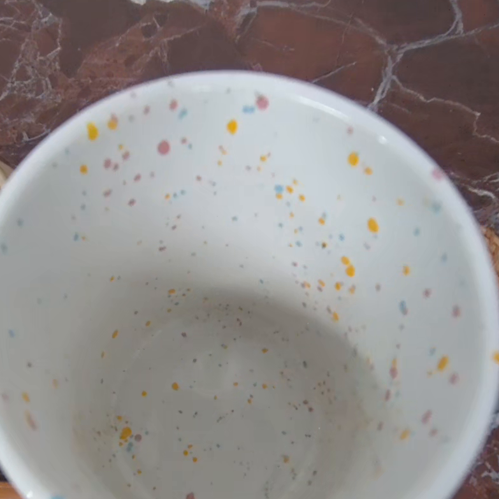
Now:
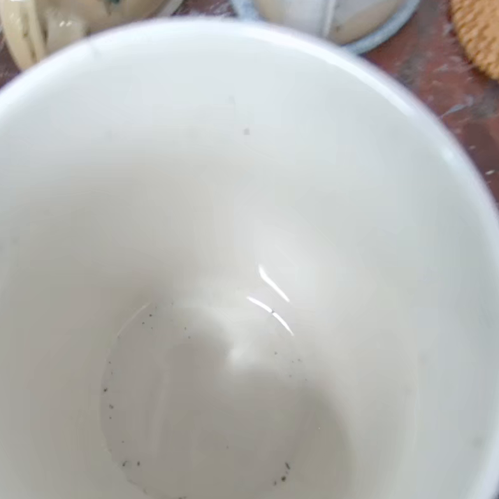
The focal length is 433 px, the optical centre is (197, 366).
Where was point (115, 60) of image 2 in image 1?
moved
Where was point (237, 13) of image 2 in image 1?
hidden
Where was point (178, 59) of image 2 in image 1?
moved
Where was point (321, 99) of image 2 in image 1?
moved
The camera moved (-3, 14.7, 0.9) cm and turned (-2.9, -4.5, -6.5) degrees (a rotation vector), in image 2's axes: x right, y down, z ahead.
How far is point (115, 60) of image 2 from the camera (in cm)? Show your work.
In image 1: it moved, so can't triangulate
Estimated depth: about 6.1 cm
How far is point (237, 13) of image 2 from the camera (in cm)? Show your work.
In image 1: hidden, so can't triangulate
Estimated depth: about 23.7 cm
